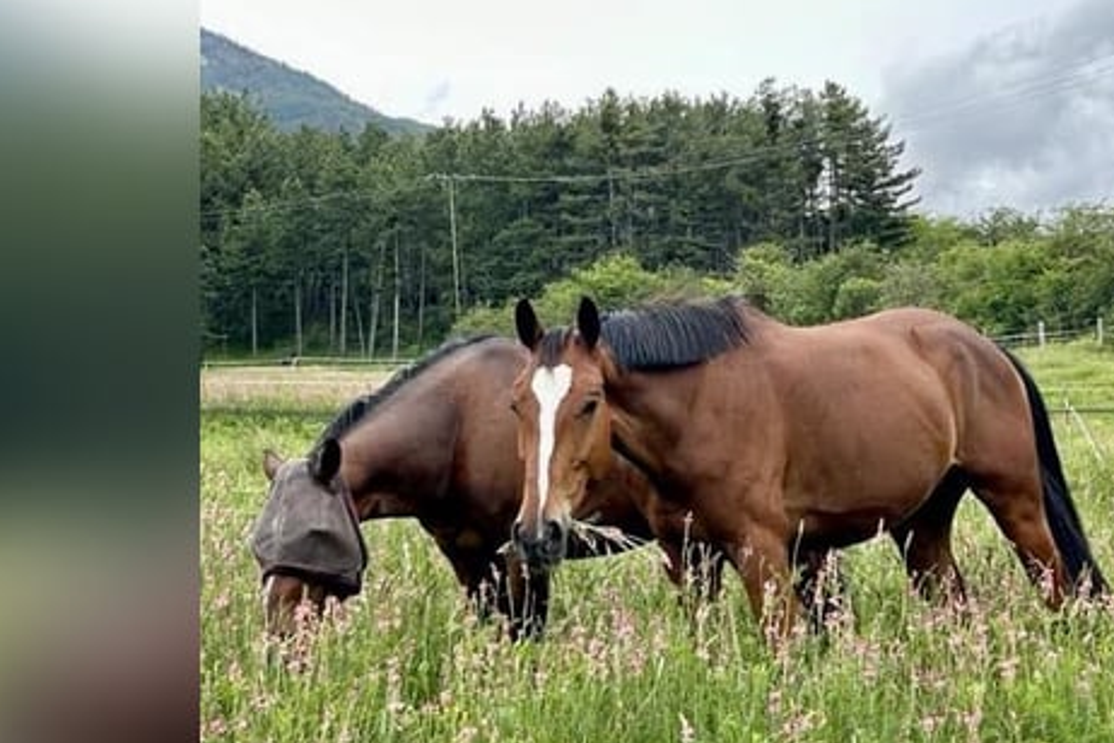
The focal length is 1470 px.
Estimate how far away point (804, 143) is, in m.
4.62
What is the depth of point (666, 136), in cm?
465.9
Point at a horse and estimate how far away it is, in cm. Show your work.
Pixel: (796, 442)
Opposite edges: (512, 399), (1066, 481)
Span in pixels = √((1066 − 512)² + (481 − 399)²) = 560 px
Actual span ≈ 190.0 cm
Depth = focal length × actual span / span in pixels = 1470 × 190.0 / 560 = 498.8 cm
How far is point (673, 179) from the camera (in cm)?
466.3
